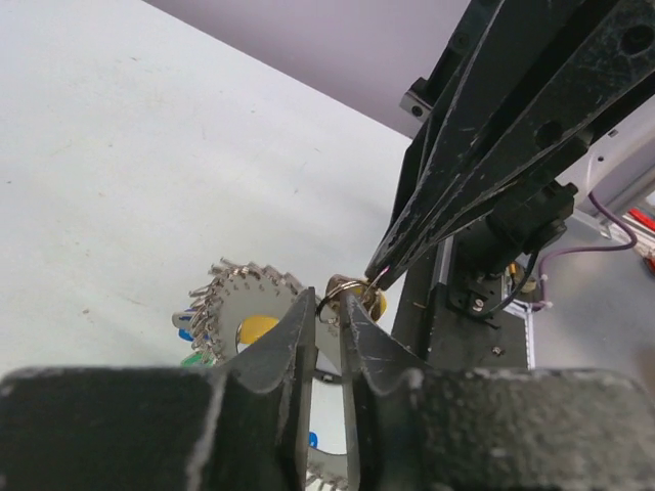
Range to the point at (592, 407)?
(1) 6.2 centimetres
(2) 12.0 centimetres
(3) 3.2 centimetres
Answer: 3
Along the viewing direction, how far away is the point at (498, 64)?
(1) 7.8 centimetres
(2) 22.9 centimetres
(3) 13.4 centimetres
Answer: 3
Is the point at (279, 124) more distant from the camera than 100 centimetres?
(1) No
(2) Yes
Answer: 1
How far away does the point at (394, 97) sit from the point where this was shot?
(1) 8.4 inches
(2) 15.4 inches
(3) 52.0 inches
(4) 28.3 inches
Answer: 4
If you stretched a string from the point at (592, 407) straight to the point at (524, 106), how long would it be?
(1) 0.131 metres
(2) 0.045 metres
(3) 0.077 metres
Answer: 1
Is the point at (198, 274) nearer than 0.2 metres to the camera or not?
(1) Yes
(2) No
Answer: 2
